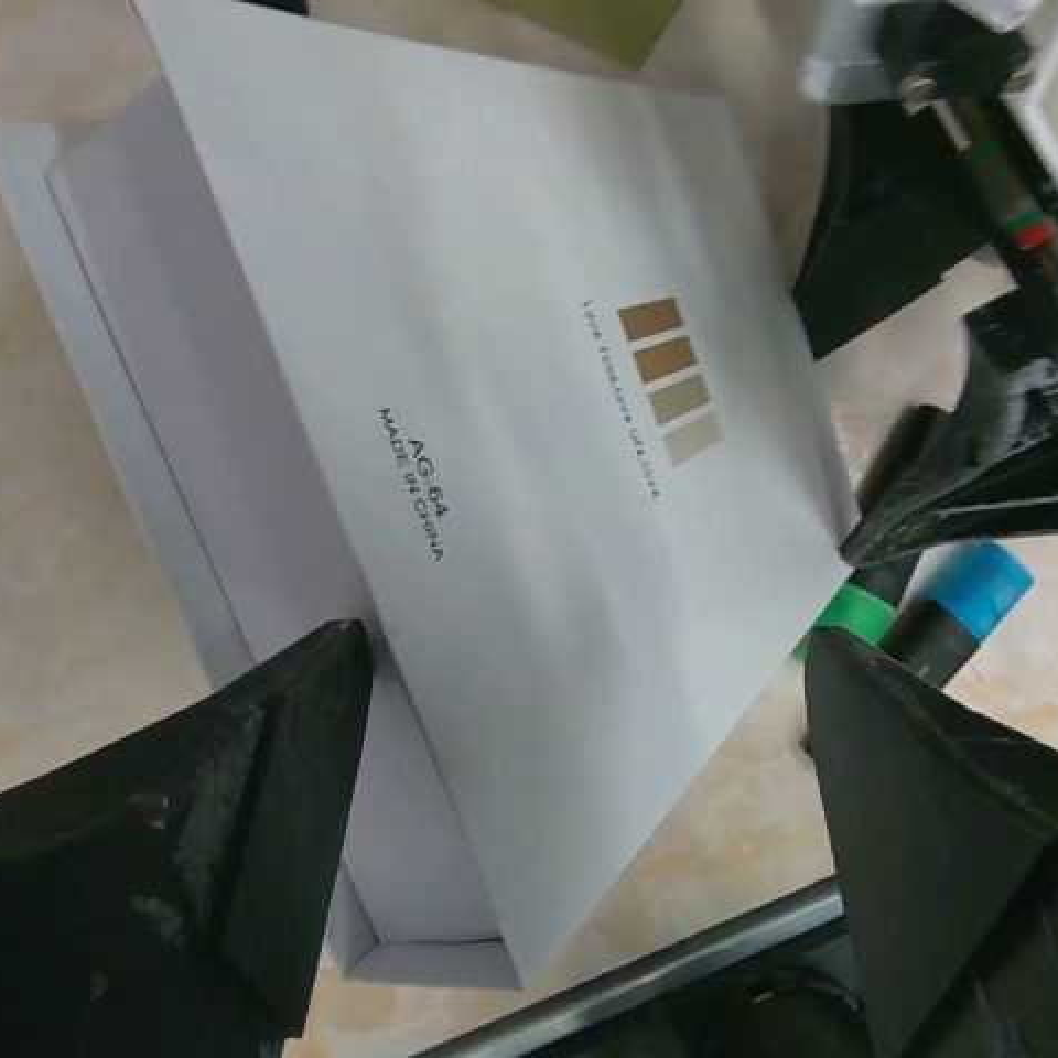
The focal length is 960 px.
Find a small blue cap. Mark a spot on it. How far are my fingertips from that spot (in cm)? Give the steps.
Where the fingertips would meet: at (582, 653), depth ≈ 14.9 cm
Small blue cap: at (984, 583), depth ≈ 35.0 cm
Ahead = object depth − fingertip depth = 35.0 − 14.9 = 20.1 cm
Right of the fingertips ≈ 14.8 cm
Down from the fingertips ≈ 0.0 cm
Straight-line distance = √(ahead² + right² + down²) = √(20.1² + 14.8² + 0.0²) = 25.0 cm
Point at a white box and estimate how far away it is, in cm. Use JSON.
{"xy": [400, 254], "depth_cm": 15.9}
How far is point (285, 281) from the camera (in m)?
0.14
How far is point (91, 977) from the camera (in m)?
0.07
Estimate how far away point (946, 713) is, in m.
0.10
